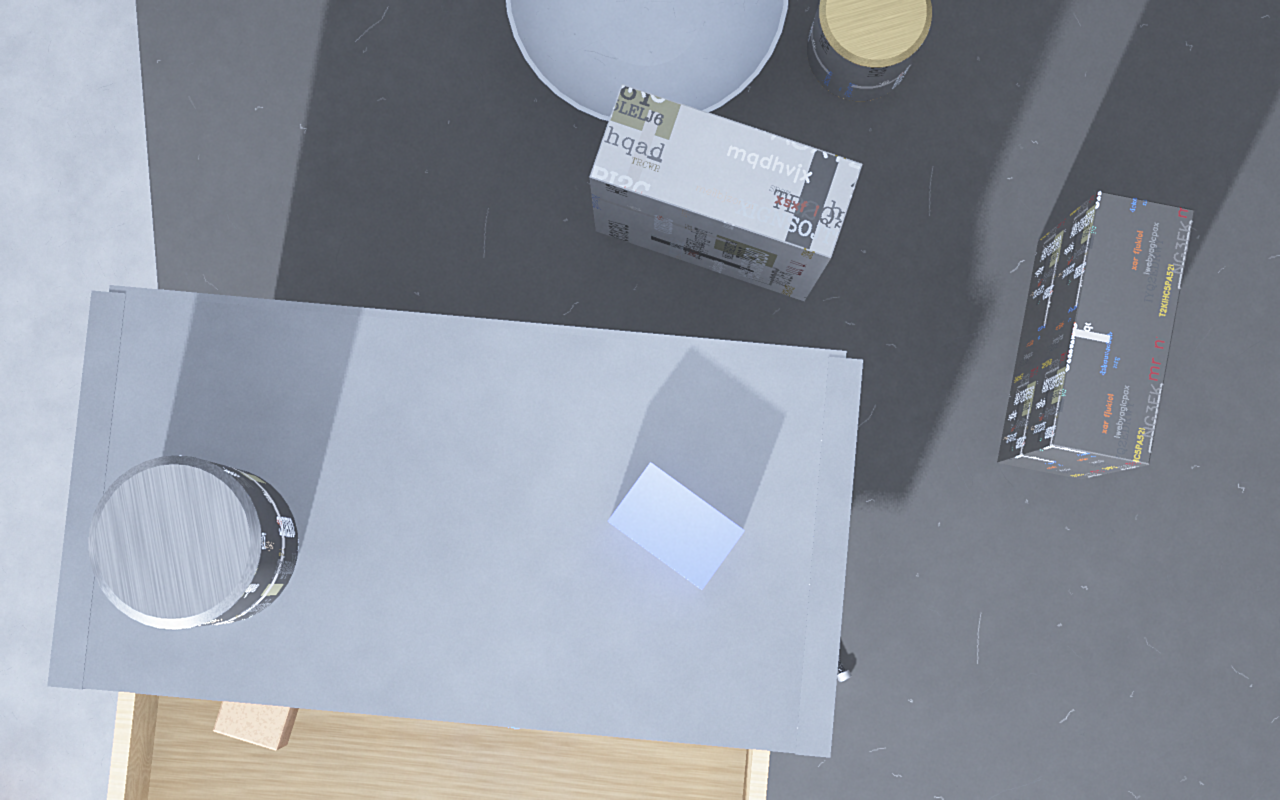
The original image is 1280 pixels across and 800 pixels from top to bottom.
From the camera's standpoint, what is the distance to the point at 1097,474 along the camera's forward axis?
142.2 cm

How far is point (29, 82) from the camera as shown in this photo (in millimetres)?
2323

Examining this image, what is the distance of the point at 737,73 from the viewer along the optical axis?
1.470m

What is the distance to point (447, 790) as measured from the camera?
109.7 cm

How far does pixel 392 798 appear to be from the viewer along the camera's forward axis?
109.7 centimetres

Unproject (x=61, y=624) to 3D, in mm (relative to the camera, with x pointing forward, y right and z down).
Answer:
(1018, -275, 107)

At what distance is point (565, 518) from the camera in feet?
3.355

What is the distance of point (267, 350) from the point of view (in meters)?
1.029

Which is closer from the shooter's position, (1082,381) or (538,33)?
(1082,381)

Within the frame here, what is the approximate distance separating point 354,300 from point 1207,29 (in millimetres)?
630

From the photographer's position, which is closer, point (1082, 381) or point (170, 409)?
point (170, 409)

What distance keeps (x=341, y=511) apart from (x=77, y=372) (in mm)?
1358

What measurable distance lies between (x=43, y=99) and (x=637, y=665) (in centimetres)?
152.4

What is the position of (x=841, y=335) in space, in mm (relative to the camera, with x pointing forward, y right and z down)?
(1493, 140, -45)

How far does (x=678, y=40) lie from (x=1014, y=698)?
514 mm

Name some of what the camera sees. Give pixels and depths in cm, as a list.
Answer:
- box (719,193): 129.3 cm

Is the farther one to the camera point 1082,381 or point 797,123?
point 797,123

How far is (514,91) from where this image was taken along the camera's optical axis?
1507 mm
